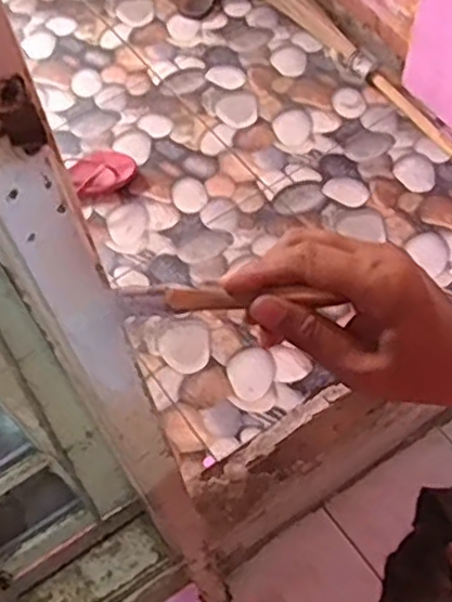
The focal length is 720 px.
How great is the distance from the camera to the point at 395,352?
36.2cm

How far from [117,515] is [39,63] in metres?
1.109

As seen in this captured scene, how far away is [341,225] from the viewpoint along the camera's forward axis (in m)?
1.341

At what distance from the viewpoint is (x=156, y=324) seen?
127.9 cm

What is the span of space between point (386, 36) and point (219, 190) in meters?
0.499

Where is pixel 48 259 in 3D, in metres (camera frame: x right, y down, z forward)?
(-0.086, -0.019, 0.354)

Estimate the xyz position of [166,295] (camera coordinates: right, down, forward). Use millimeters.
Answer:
(-32, -2, 389)

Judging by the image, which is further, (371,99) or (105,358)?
(371,99)

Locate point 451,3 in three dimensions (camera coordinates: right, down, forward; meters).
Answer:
(0.397, -0.518, 1.315)

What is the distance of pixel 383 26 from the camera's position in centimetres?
154.2

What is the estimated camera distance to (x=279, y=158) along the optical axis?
145.4 cm

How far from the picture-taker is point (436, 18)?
4.450 ft

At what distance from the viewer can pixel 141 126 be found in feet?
4.983

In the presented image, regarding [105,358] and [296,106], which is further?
[296,106]

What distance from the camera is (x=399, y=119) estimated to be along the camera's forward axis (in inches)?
58.13

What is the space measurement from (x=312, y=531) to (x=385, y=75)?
937mm

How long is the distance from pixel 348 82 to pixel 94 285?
1.278 m

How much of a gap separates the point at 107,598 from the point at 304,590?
567mm

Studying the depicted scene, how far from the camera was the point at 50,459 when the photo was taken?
711 mm

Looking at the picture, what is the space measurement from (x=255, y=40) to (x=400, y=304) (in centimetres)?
139.2
